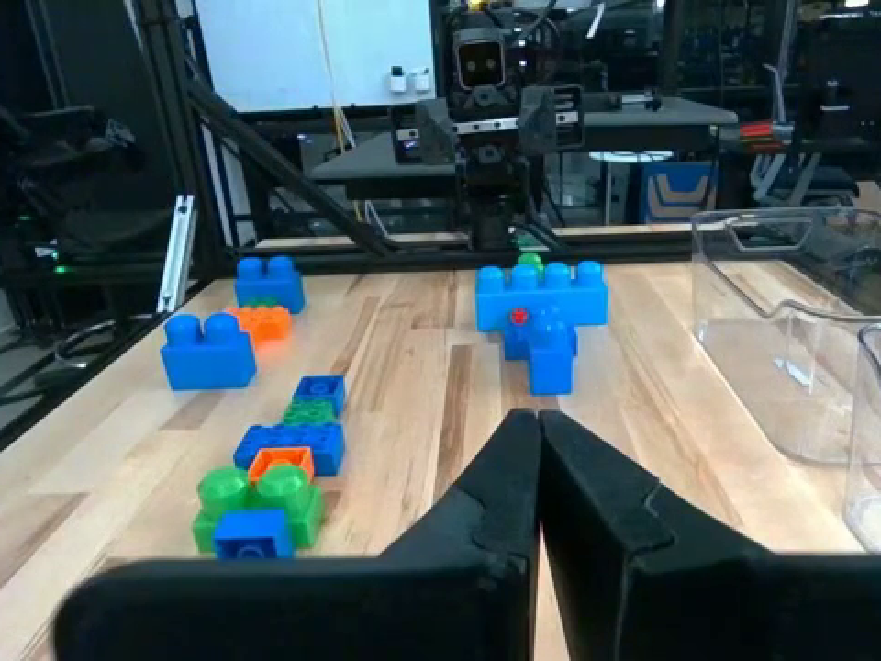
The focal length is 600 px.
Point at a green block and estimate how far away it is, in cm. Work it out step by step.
Pixel: (224, 487)
Opposite edges: (201, 497), (248, 483)
Apparent size = √((248 - 201)² + (497 - 483)²) = 49 px
Physical size ≈ 2.5 cm
Distance = focal length · physical size / apparent size = 600 · 2.5 / 49 = 30.6 cm
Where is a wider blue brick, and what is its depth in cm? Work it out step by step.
Pixel: (268, 281)
Opposite edges: (235, 285), (301, 285)
Apparent size = 301 - 235 = 66 px
Physical size ≈ 6.9 cm
Distance = focal length · physical size / apparent size = 600 · 6.9 / 66 = 62.7 cm
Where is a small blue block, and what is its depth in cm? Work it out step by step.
Pixel: (208, 358)
Opposite edges: (162, 353), (250, 349)
Apparent size = √((250 - 162)² + (353 - 349)²) = 88 px
Physical size ≈ 7.1 cm
Distance = focal length · physical size / apparent size = 600 · 7.1 / 88 = 48.4 cm
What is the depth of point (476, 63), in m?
0.54
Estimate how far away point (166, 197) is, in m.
0.73
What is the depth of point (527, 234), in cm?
79.7
